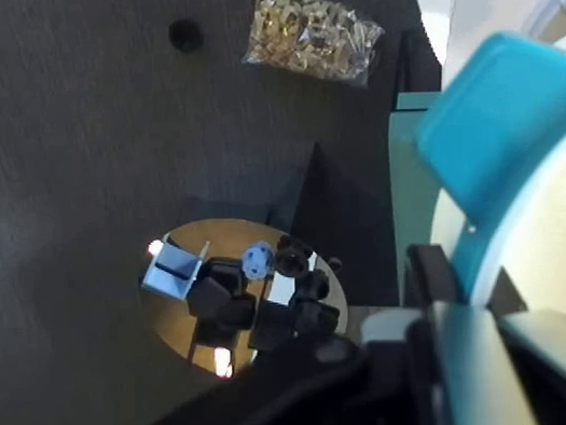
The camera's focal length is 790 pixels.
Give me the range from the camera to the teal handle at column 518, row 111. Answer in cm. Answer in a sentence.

Along the camera's viewing axis, the teal handle at column 518, row 111 is 13.3 centimeters out.

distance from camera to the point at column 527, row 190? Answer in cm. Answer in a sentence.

The camera sees the point at column 527, row 190 at a depth of 12.7 centimeters.

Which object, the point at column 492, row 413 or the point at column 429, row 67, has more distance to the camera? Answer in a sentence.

Between the point at column 492, row 413 and the point at column 429, row 67, the greater distance from the camera belongs to the point at column 429, row 67.

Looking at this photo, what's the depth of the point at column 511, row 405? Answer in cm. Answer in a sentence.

The point at column 511, row 405 lies at roughly 9.6 centimeters from the camera.

